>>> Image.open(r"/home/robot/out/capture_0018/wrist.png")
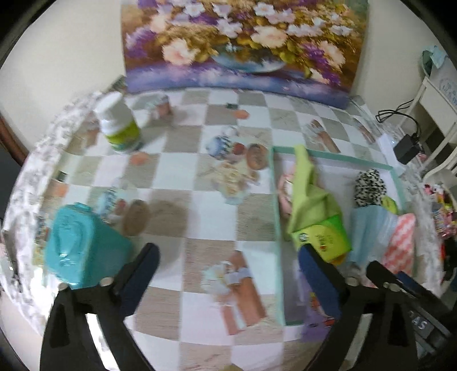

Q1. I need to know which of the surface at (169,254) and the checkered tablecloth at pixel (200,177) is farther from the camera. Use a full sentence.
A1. Between the surface at (169,254) and the checkered tablecloth at pixel (200,177), the more distant from the lens is the checkered tablecloth at pixel (200,177).

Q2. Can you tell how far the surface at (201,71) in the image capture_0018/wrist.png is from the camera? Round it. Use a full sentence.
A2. The distance between the lens and the surface at (201,71) in the image capture_0018/wrist.png is 33 cm.

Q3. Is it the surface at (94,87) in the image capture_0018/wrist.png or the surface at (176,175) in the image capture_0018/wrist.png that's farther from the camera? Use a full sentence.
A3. Ranking the surface at (94,87) in the image capture_0018/wrist.png and the surface at (176,175) in the image capture_0018/wrist.png by depth, the farther comes out as the surface at (94,87) in the image capture_0018/wrist.png.

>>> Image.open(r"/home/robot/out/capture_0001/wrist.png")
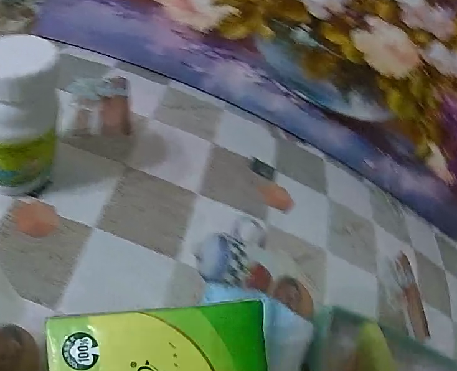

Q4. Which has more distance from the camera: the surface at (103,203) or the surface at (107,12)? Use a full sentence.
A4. Of the surface at (107,12) and the surface at (103,203), the one farther from the camera is the surface at (107,12).

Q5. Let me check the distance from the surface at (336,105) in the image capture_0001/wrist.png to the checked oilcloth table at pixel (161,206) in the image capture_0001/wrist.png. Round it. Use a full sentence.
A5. Measured point to point, the surface at (336,105) in the image capture_0001/wrist.png and the checked oilcloth table at pixel (161,206) in the image capture_0001/wrist.png are 24 cm apart.

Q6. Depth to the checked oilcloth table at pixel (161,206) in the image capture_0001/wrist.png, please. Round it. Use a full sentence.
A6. The checked oilcloth table at pixel (161,206) in the image capture_0001/wrist.png sits 28 cm from the camera.

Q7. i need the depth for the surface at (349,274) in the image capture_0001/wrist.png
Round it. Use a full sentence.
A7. The distance from the camera to the surface at (349,274) in the image capture_0001/wrist.png is 32 cm.

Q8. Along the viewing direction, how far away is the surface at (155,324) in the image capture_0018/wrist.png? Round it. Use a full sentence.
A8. The camera sees the surface at (155,324) in the image capture_0018/wrist.png at a depth of 16 cm.

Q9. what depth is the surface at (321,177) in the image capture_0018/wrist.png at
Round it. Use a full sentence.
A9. The depth of the surface at (321,177) in the image capture_0018/wrist.png is 25 cm.

